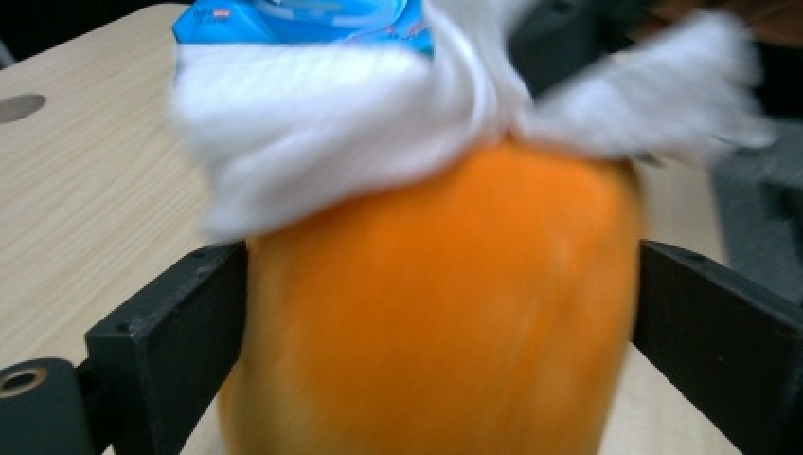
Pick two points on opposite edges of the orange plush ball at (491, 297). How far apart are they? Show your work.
Physical size ≈ 7.6 cm
Endpoints: (250, 297), (635, 297)
Size in the image = 635 − 250 = 385 px
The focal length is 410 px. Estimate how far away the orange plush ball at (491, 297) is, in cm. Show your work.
Distance from the camera = focal length × physical size / size in the image = 410 × 7.6 / 385 = 8.1 cm
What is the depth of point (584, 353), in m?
0.08
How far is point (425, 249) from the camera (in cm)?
8.0
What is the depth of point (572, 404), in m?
0.08
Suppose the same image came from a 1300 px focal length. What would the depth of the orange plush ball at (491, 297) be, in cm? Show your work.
Distance from the camera = focal length × physical size / size in the image = 1300 × 7.6 / 385 = 25.7 cm
